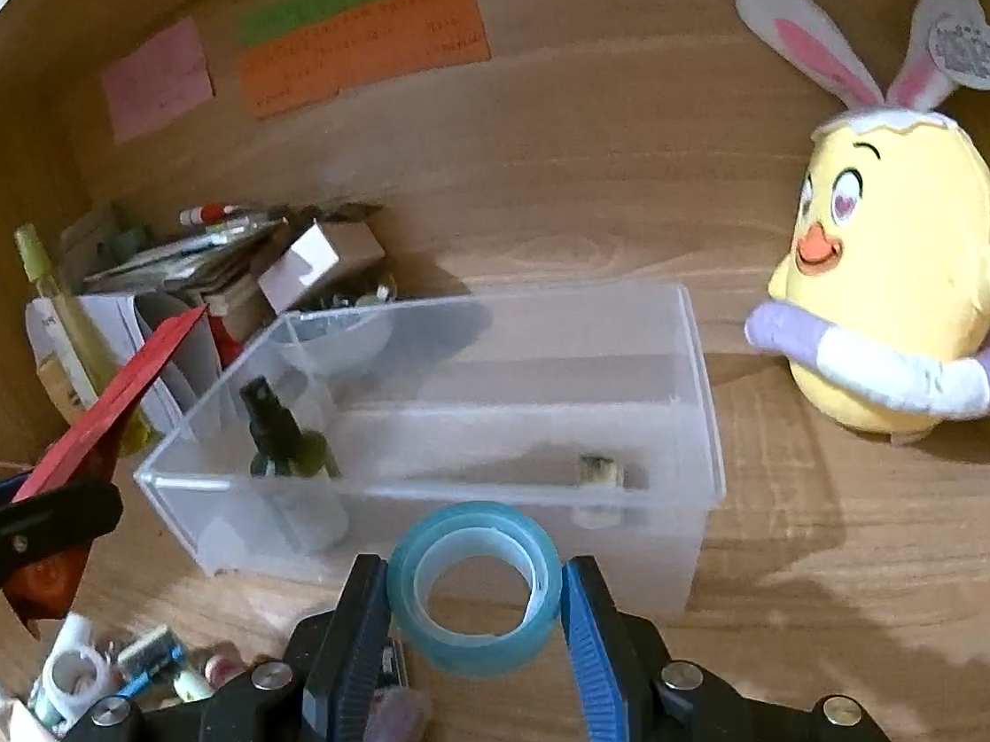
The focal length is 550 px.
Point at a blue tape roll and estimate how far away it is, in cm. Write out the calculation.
Position in the image: (453, 535)
Edge pixels: (468, 502), (482, 678)
Span in pixels = √((482 - 468)² + (678 - 502)²) = 177 px
Physical span ≈ 4.1 cm
Depth = focal length · physical span / span in pixels = 550 · 4.1 / 177 = 12.7 cm
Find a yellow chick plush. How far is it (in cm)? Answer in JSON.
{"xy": [891, 287], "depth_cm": 18.5}
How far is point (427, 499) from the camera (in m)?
0.190
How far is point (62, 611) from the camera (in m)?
0.135
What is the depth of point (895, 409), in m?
0.183
